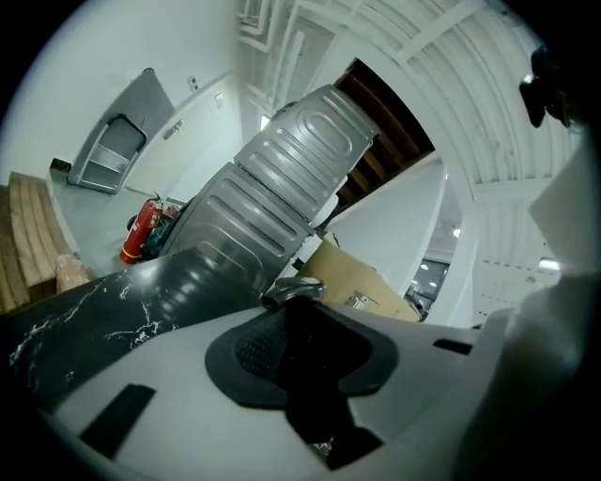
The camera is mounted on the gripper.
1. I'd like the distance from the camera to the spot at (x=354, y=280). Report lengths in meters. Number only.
0.525
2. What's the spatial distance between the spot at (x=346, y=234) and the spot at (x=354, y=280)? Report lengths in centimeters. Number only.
149.6
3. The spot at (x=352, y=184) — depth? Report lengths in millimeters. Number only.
1850
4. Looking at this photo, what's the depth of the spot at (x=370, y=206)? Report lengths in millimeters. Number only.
1858
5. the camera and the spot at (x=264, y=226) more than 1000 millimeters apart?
no
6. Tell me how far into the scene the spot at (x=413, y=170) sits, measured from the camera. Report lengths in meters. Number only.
1.379
